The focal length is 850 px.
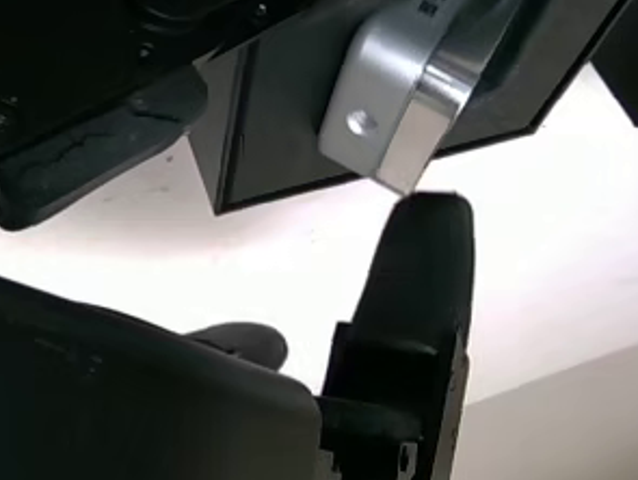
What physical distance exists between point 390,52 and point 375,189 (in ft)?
0.507

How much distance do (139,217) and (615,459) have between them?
69.2 cm

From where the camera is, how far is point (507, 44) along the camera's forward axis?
0.171m

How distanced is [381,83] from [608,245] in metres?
0.360

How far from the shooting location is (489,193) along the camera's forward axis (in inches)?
13.48

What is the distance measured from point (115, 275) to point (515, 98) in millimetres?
149

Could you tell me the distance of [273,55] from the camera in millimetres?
146

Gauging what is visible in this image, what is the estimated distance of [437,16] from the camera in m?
0.145

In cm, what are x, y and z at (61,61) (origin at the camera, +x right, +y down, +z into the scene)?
(-2.5, -1.7, 7.9)

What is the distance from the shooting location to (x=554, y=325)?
605mm

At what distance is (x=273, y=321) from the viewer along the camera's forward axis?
0.379m

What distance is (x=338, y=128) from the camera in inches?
6.55

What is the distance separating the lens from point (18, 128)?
0.253 ft

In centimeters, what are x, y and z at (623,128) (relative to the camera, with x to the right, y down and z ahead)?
(11.9, -4.4, 33.9)

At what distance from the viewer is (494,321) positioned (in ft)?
1.737

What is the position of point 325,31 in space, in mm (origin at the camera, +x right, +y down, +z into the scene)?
(1, -36, 146)
